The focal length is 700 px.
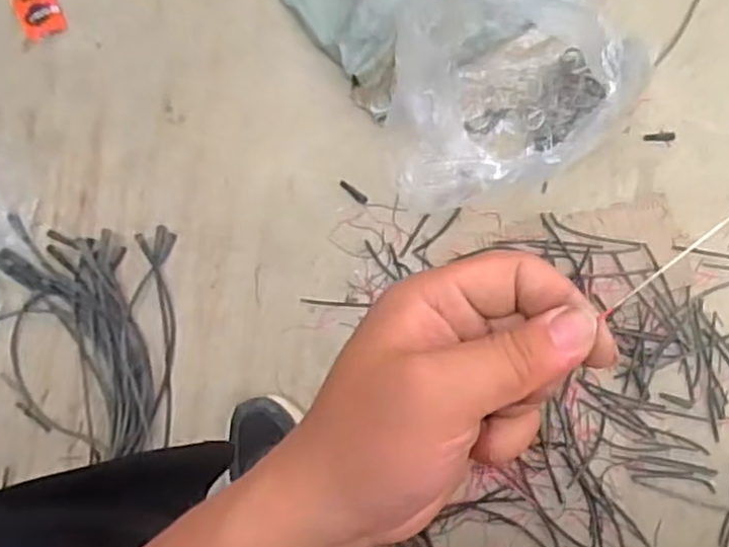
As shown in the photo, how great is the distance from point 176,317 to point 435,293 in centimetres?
67.9

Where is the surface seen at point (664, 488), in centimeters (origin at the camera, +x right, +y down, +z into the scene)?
(33.0, 23.8, 69.6)

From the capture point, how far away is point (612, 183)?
817 millimetres

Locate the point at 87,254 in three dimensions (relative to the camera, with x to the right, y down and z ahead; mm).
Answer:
(-290, -12, 890)

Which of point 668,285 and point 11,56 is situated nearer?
point 668,285

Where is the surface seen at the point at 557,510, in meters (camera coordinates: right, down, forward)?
(0.210, 0.259, 0.711)

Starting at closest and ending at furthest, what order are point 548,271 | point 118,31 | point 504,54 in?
1. point 548,271
2. point 504,54
3. point 118,31

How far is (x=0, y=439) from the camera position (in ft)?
2.833

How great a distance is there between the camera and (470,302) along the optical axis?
0.760ft

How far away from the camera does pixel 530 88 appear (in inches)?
33.10

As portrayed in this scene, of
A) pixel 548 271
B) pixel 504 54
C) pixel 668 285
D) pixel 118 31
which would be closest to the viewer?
pixel 548 271

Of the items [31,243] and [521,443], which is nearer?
[521,443]

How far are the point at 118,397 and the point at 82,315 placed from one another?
10.5cm

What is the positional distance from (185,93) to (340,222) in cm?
25.6

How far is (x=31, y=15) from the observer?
1.033 m

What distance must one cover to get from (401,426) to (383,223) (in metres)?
0.660

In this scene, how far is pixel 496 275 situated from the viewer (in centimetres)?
23.2

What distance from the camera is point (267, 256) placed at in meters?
0.871

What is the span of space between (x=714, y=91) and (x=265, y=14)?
1.845ft

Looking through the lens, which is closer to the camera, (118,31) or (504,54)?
(504,54)

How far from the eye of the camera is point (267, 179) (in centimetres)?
90.2

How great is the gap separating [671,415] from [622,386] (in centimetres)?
6.6

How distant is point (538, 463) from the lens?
0.734 metres
